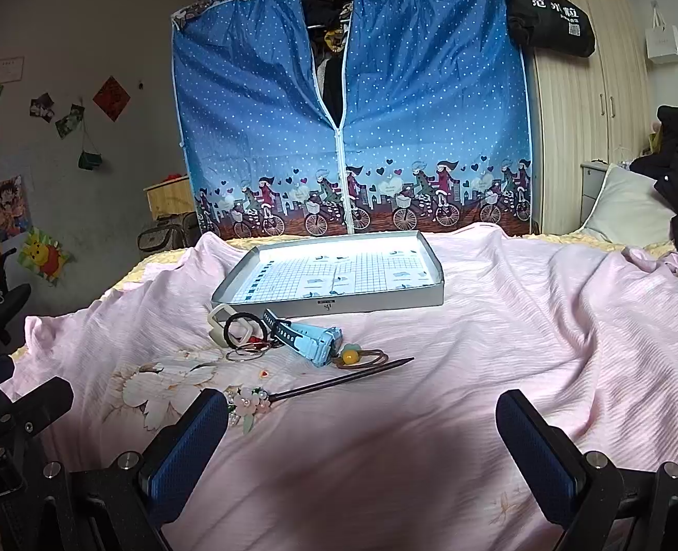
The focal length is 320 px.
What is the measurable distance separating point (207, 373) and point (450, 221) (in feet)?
3.654

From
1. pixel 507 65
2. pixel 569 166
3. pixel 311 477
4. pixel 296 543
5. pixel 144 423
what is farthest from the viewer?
pixel 569 166

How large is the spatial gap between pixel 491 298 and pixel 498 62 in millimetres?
1071

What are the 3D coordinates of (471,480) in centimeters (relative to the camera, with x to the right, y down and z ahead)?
(8.7, 13.7, 16.8)

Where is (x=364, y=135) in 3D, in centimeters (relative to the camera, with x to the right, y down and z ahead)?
(8.9, -53.6, 113.6)

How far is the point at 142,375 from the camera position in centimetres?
27.8

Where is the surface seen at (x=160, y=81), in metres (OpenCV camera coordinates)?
(-1.684, -1.824, 2.216)

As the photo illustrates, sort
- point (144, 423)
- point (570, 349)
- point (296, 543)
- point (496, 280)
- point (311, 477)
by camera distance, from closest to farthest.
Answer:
point (296, 543), point (311, 477), point (144, 423), point (570, 349), point (496, 280)

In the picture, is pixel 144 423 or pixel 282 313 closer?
pixel 144 423

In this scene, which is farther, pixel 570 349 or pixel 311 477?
pixel 570 349

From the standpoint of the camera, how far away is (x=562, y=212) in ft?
3.705

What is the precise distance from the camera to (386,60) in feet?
3.370

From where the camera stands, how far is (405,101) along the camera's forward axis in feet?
3.491

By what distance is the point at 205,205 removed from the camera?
140.8 cm

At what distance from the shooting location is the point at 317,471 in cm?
19.5

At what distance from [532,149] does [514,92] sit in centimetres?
25.6

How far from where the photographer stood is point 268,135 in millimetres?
1214

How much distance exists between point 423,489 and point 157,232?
1655mm

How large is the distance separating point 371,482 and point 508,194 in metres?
1.248

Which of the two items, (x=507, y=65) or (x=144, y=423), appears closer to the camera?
(x=144, y=423)

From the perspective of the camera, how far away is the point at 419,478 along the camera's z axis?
0.593 ft

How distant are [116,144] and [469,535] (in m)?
2.899

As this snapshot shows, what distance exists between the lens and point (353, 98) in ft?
3.681
